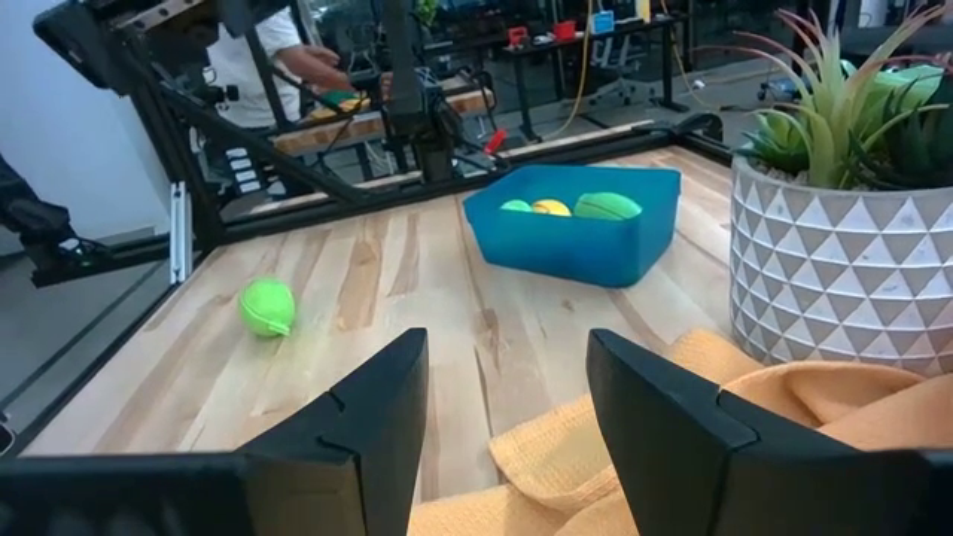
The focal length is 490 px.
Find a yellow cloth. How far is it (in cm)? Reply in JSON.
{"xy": [882, 408], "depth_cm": 22.7}
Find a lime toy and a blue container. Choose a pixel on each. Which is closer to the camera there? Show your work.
Lime toy: pixel (265, 304), depth ≈ 45.5 cm
Blue container: pixel (600, 252), depth ≈ 40.7 cm
Compare the depths: 40.7 < 45.5
Closer to the camera: blue container
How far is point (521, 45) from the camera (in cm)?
392.1
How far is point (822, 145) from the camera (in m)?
0.238
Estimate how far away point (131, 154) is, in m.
3.515
